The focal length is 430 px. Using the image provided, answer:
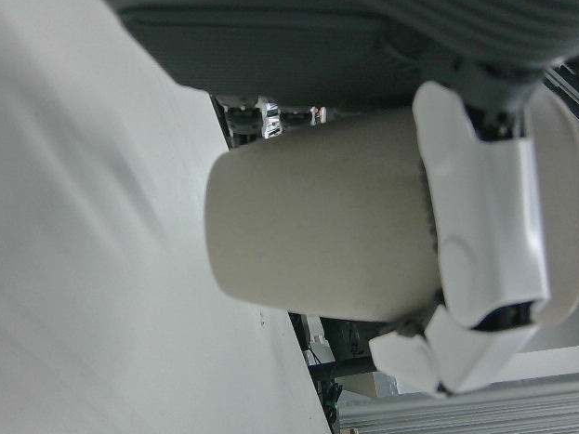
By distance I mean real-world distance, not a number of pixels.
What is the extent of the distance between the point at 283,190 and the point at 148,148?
0.805 feet

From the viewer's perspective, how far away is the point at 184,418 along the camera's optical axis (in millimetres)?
321

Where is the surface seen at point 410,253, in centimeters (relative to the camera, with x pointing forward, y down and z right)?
(10.2, 0.9, 2.9)

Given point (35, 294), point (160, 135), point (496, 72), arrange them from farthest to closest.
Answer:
point (160, 135)
point (35, 294)
point (496, 72)

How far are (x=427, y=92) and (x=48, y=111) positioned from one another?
211mm

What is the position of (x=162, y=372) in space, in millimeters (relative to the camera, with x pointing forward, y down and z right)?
(299, 108, -88)

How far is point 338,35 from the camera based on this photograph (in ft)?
0.255

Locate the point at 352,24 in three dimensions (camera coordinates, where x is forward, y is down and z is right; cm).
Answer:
(7.5, -3.4, 1.1)

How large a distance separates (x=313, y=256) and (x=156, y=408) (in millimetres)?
228

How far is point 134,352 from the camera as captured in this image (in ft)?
0.881

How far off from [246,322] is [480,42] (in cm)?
48.8

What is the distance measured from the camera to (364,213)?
105 mm

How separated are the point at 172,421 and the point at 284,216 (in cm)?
24.8

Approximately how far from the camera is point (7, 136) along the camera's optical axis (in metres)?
0.194

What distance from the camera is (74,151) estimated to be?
0.241 metres

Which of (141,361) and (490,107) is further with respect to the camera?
(141,361)

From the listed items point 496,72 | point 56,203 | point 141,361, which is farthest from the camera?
point 141,361

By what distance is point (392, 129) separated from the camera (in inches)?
4.19

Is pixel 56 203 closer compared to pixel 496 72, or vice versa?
pixel 496 72

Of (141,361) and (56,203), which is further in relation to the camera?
(141,361)

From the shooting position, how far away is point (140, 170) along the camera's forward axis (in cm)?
31.4

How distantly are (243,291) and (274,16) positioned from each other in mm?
80

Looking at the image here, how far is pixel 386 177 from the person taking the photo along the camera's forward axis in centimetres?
10.4
